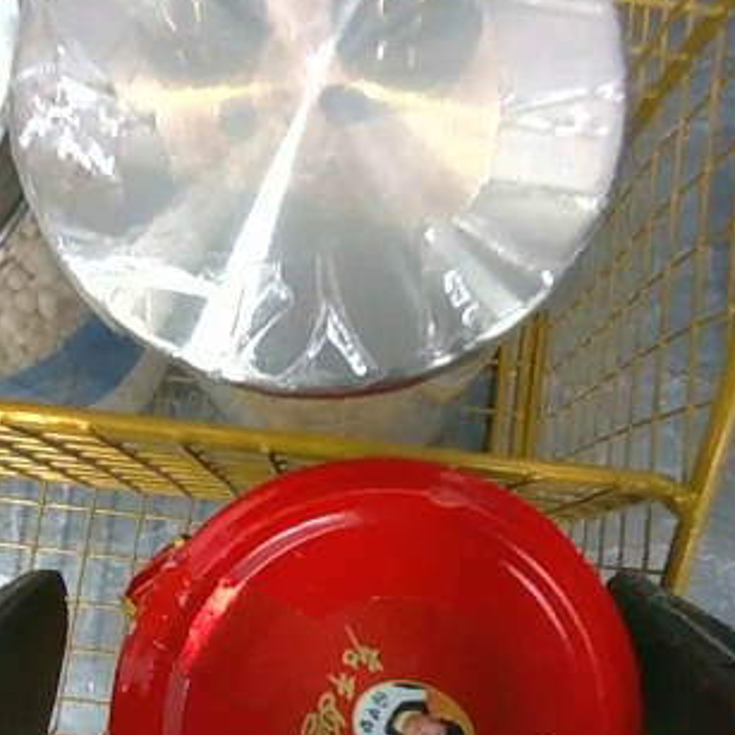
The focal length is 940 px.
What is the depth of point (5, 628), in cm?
12.5
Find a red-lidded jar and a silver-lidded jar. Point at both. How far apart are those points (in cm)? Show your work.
Red-lidded jar: pixel (379, 714), depth ~ 11.3 cm
Silver-lidded jar: pixel (322, 132), depth ~ 10.0 cm
Gap in the image plane ~ 6.6 cm
Depth gap = 11.3 - 10.0 = 1.3 cm
Distance = sqrt(gap in the image plane**2 + depth gap**2) = sqrt(6.6**2 + 1.3**2) = 6.7 cm
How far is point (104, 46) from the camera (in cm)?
10.1
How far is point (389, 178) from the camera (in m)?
0.100
